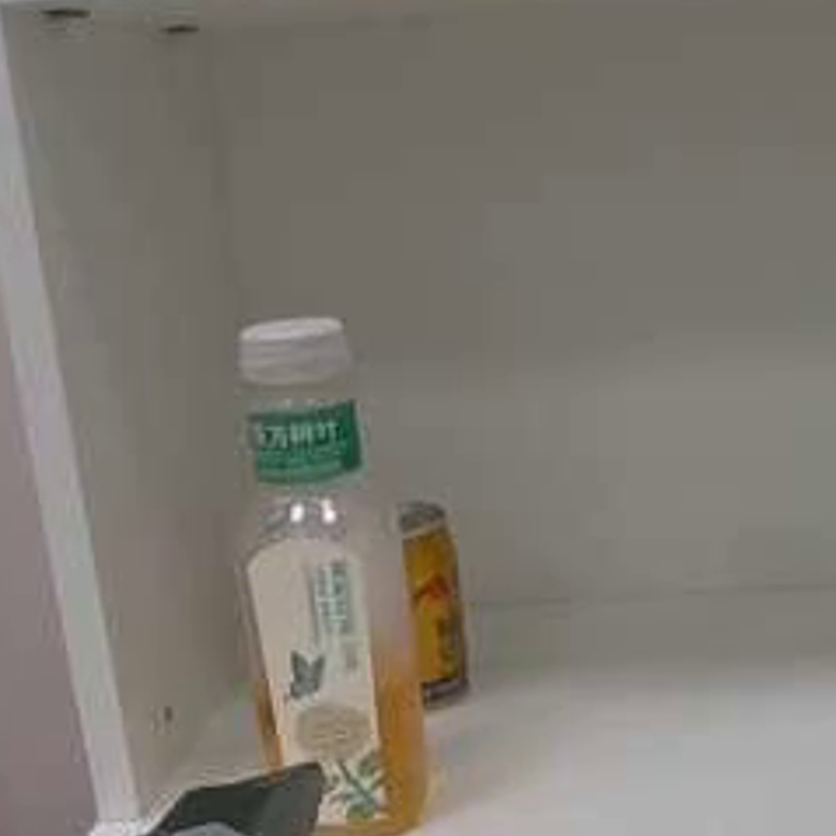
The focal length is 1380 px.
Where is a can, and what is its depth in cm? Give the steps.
Location: (435, 561)
Edge pixels: (423, 500), (448, 698)
Size in pixels = sqrt((448 - 423)**2 + (698 - 500)**2) = 200 px
Actual size ~ 9.5 cm
Distance from the camera = focal length * actual size / size in pixels = 1380 * 9.5 / 200 = 65.5 cm
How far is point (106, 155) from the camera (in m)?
0.581
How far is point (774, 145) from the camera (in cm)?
71.9
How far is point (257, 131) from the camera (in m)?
0.728
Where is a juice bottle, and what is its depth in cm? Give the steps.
Location: (316, 550)
Edge pixels: (239, 592), (398, 569)
Size in pixels = sqrt((398 - 239)**2 + (592 - 569)**2) = 161 px
Actual size ~ 6.0 cm
Distance from the camera = focal length * actual size / size in pixels = 1380 * 6.0 / 161 = 51.4 cm
